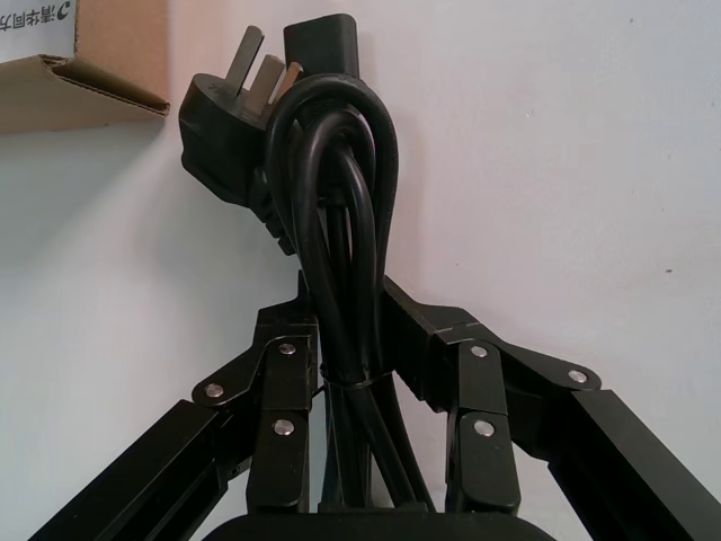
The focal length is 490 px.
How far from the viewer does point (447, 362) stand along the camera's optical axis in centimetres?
12.2

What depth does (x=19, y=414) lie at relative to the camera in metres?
0.213

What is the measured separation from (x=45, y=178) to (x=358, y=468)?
0.569 ft

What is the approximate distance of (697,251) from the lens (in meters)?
0.153

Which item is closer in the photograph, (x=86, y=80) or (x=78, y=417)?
(x=86, y=80)

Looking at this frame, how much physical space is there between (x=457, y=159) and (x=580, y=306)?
6.1 centimetres

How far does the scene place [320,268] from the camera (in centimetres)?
13.3

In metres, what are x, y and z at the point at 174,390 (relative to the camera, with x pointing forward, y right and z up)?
(0.194, -0.077, -0.049)

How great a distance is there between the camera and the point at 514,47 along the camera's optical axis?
6.21 inches

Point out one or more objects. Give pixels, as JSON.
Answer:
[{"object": "cord", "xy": [329, 182]}]

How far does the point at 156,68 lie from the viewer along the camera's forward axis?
0.550ft

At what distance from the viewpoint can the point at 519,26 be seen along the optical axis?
15.7 cm

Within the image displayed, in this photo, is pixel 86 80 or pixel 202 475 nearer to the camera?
pixel 202 475

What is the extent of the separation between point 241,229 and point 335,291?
6.1 cm

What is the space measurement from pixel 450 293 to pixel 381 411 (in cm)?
4.9

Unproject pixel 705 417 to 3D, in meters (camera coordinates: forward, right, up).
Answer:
(0.158, 0.105, -0.045)

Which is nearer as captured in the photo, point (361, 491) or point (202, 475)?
point (202, 475)

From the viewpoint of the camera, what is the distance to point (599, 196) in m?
0.157
